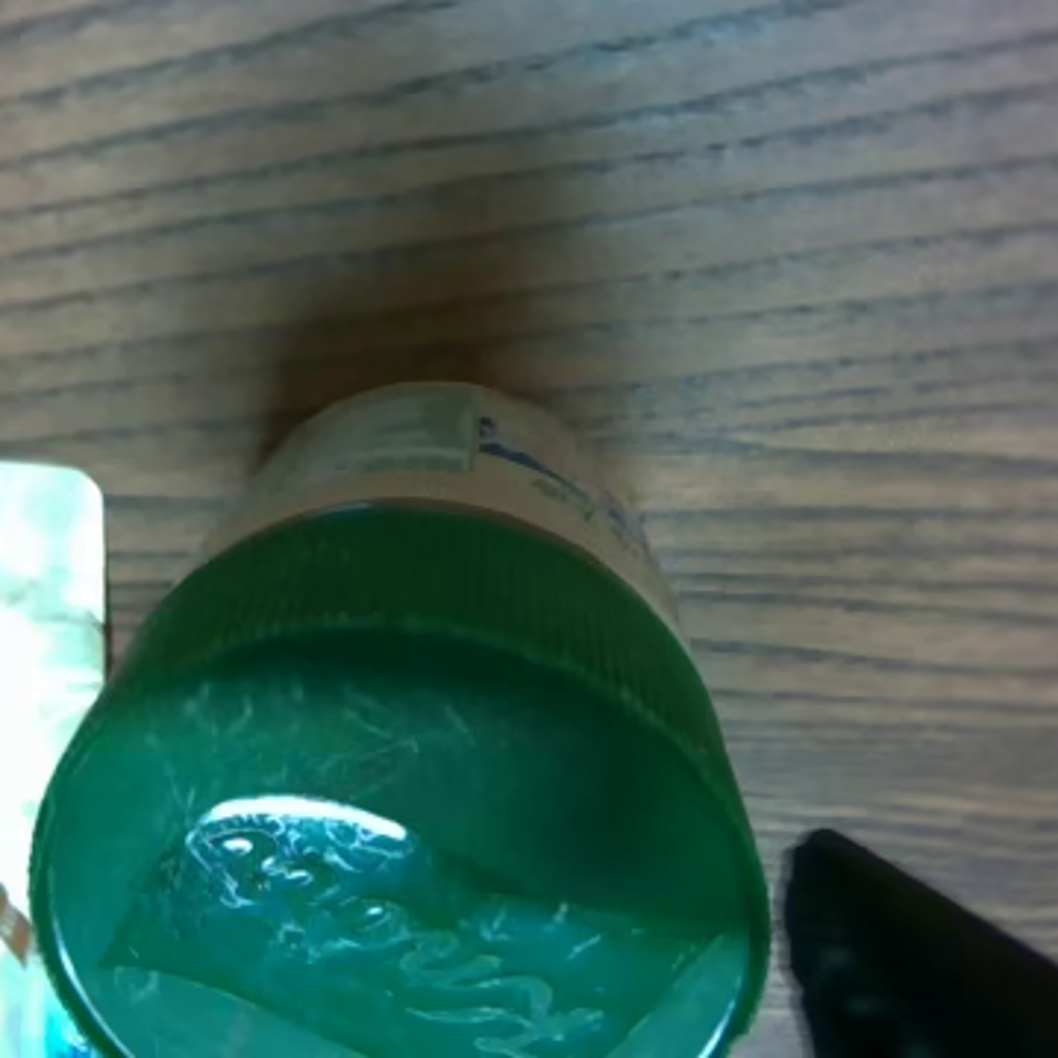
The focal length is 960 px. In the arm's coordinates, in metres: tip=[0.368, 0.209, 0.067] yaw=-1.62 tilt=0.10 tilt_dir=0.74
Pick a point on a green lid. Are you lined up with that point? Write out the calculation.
Green lid: pixel (392, 850)
Where the gripper would land: (386, 874)
Error right in the image: about 0.002 m
Error up in the image: about 0.016 m
Image right, in the arm's axes = (cos(yaw), sin(yaw)) = (cos(-1.62), sin(-1.62)) = (-0.049, -0.999)
Image up, in the arm's axes = (-sin(yaw), cos(yaw)) = (0.999, -0.049)
Move = error right * image right + error up * image up = 0.002 * (-0.049, -0.999) + 0.016 * (0.999, -0.049) = (0.016, -0.003) m
Goal = tip + move = (0.368, 0.209) + (0.016, -0.003) = (0.384, 0.206) m
Distance to move = sqrt(0.016^2 + (-0.003)^2) = 0.016 m
Lined up (within 0.02 m)? 0.016 < 0.02, so yes
